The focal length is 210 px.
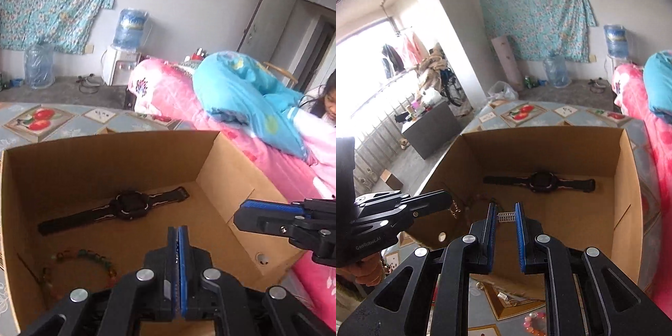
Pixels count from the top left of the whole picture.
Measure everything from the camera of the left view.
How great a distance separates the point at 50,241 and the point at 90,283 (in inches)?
2.89

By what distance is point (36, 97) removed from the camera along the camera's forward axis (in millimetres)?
1369

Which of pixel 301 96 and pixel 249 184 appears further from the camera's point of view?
pixel 301 96

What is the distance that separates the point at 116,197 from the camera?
29.1cm

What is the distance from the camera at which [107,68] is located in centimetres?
180.5

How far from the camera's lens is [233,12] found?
5.984 feet

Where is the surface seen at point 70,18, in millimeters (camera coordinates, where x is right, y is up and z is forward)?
(-873, 1350, 1363)

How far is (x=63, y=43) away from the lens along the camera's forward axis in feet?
4.92

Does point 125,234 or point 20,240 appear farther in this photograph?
point 125,234

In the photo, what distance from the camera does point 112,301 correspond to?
0.06 meters

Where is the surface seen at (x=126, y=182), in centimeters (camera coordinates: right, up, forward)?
(-5.8, -1.9, 29.4)

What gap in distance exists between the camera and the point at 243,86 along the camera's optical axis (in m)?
0.47

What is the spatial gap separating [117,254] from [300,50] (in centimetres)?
382.3

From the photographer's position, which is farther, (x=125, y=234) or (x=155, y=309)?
(x=125, y=234)

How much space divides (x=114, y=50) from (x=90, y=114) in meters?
1.54

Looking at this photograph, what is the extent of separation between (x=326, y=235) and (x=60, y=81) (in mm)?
2120

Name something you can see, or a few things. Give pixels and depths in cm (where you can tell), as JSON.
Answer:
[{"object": "open cardboard box", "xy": [105, 145], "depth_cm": 23.8}, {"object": "black watch", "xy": [129, 208], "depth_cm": 27.9}, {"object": "coloured bead bracelet", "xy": [81, 261]}]

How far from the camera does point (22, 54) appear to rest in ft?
4.40
